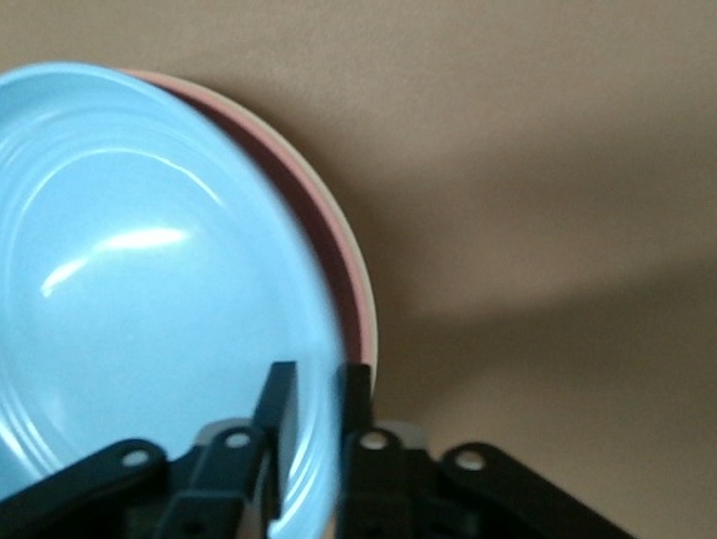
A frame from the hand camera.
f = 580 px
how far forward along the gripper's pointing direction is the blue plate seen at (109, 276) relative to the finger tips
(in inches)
1.3 inches
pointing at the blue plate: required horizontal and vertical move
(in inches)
left: 2.9 inches, up: 1.1 inches
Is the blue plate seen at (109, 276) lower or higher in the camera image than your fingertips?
higher
